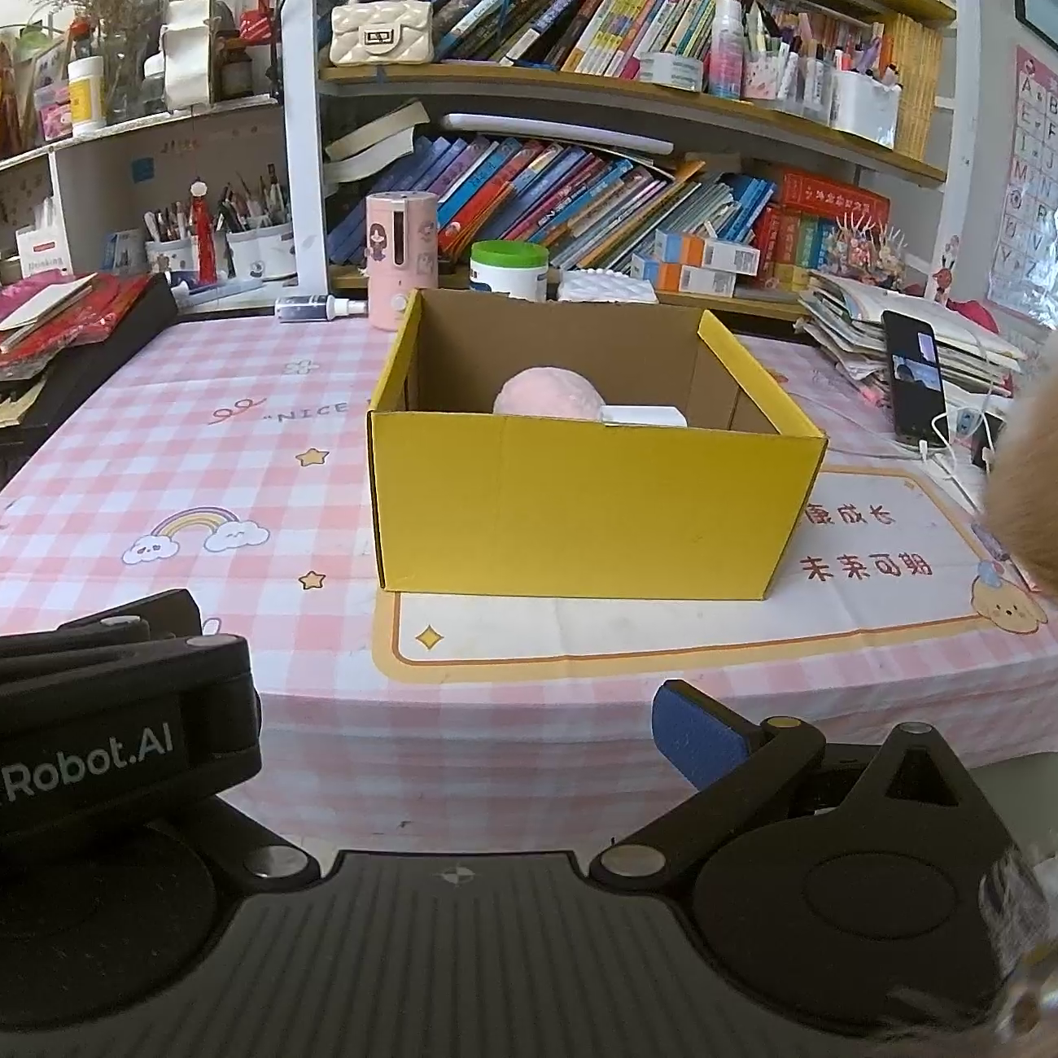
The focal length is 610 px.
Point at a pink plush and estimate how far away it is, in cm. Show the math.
Pixel: (540, 391)
Edges: (502, 389), (600, 395)
Size in pixels = sqrt((600 - 502)^2 + (395 - 389)^2) = 98 px
Actual size: about 7.0 cm
Depth = focal length * actual size / size in pixels = 610 * 7.0 / 98 = 43.6 cm
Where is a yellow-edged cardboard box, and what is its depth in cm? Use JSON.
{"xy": [486, 504], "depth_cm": 31.0}
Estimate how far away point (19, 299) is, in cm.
67.2
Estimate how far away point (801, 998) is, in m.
0.033
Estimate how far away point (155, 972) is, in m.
0.038
